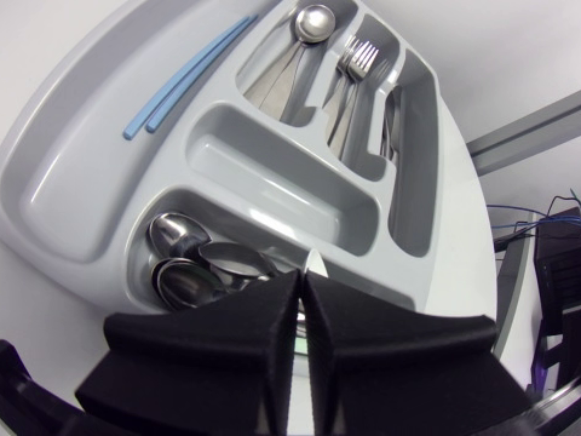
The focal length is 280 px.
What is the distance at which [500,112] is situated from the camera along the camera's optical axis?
542mm

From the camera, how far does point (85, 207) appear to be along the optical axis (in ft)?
0.404

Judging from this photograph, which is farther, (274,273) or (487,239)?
(487,239)

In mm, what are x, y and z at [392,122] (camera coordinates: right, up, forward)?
(114, 106, 280)

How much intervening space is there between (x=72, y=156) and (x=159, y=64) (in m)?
0.093

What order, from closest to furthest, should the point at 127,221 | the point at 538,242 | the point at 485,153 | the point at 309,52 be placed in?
the point at 127,221 < the point at 309,52 < the point at 485,153 < the point at 538,242

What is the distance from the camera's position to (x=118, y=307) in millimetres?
98

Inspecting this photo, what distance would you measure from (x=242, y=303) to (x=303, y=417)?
0.149 meters

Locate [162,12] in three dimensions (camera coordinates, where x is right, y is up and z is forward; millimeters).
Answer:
(-98, 150, 146)

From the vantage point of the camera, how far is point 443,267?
0.918 ft

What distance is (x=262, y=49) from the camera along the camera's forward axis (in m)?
0.211

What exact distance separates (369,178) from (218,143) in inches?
4.28

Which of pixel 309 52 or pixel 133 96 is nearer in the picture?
pixel 133 96

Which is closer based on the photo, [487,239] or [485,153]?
[487,239]

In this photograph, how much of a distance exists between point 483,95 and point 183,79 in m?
0.699

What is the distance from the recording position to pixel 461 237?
32.2 cm

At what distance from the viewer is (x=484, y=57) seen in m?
0.425

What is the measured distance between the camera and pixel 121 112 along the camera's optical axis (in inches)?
5.65

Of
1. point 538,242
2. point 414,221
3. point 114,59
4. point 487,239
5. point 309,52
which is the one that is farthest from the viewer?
point 538,242

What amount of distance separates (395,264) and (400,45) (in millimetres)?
251

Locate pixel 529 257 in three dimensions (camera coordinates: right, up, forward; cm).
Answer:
(68.2, -12.6, 56.4)

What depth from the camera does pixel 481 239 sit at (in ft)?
1.180

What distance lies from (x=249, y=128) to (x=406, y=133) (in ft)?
0.678
